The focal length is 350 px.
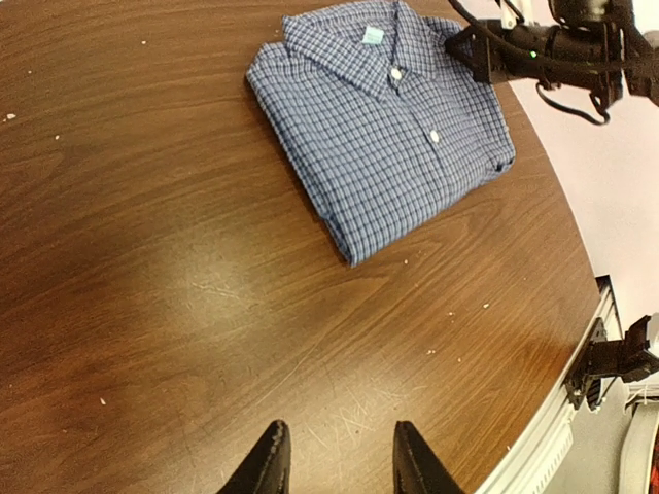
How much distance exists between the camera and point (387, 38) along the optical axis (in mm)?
325

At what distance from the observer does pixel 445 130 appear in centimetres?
34.0

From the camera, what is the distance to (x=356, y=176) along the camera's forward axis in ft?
0.94

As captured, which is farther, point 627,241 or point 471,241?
point 627,241

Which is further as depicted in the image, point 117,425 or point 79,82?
point 79,82

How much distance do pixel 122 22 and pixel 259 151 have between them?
205mm

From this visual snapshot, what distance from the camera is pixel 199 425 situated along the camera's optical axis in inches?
8.35

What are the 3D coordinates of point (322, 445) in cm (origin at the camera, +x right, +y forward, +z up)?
(-1.2, 25.0, -15.0)

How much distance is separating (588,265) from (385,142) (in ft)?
1.72

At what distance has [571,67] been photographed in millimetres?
216

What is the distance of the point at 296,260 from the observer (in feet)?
0.91

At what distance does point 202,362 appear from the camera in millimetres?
224

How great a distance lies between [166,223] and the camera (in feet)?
0.76

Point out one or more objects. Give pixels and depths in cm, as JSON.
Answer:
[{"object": "small light blue label", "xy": [372, 34], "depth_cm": 31.7}]

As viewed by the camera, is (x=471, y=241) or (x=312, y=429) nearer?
(x=312, y=429)

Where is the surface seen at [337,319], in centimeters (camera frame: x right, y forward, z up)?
(-0.1, 28.2, -5.1)

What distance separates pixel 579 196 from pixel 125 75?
74.8cm

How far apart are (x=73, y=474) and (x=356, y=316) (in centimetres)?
25.9
